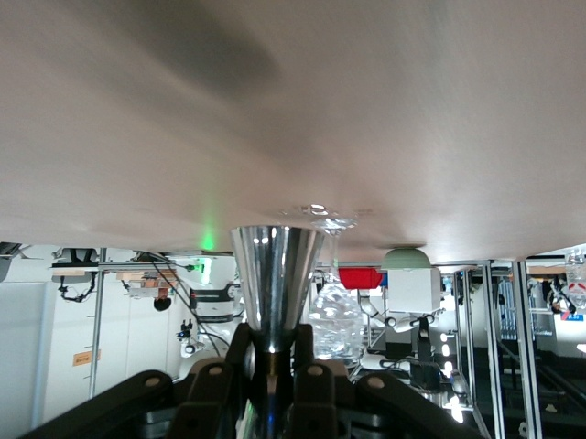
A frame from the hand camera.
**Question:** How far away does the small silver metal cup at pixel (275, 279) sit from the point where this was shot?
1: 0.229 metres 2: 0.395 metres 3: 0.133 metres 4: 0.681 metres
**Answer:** 3: 0.133 metres

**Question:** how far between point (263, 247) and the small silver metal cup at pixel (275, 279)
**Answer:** 0.013 metres

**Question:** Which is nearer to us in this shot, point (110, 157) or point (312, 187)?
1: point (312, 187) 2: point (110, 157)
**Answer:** 2: point (110, 157)

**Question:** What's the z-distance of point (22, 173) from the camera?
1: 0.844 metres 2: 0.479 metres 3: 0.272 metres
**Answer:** 3: 0.272 metres

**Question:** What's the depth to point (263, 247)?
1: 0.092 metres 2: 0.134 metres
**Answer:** 2: 0.134 metres

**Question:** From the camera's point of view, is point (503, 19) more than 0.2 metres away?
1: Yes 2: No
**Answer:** 2: No

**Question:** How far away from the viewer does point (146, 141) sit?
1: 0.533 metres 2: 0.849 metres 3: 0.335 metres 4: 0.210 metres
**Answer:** 4: 0.210 metres

